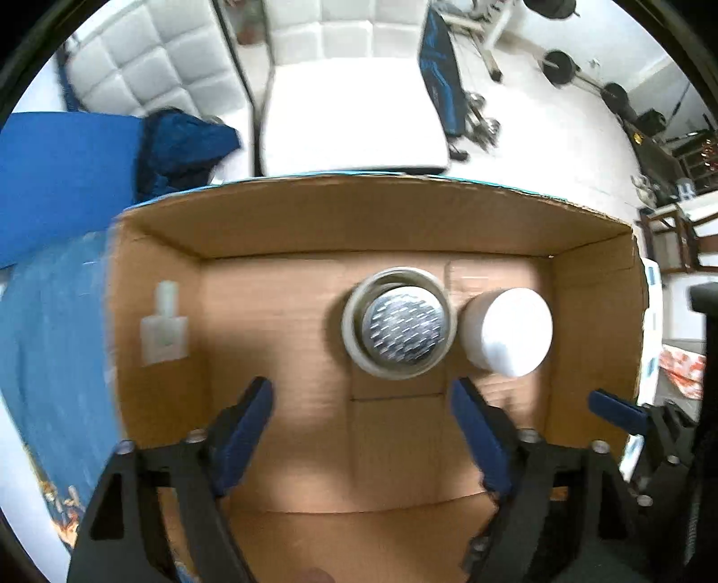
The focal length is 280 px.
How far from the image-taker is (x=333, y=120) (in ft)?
1.710

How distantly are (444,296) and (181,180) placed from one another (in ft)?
1.868

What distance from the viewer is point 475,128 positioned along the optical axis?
3.013 ft

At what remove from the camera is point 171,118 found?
0.404 meters

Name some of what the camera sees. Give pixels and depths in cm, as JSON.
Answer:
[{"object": "cardboard box", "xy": [148, 292], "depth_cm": 12.9}, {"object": "perforated steel cup", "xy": [400, 330], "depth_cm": 15.7}]

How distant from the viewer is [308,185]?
0.105 metres

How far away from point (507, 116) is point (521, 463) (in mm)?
1523

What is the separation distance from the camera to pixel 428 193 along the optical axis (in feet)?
0.378

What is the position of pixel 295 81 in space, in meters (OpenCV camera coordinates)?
(-0.163, -0.555, 0.510)

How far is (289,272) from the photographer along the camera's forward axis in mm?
203

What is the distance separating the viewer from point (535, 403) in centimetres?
21.9

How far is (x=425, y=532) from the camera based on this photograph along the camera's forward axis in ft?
0.548

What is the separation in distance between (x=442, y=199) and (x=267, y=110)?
0.616m

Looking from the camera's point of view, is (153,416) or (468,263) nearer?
(153,416)

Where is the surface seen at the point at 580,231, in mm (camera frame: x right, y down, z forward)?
(153, -50, 142)

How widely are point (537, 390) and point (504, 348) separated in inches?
3.84

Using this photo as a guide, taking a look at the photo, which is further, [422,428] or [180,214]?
[422,428]

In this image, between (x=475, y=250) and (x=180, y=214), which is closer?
(x=180, y=214)
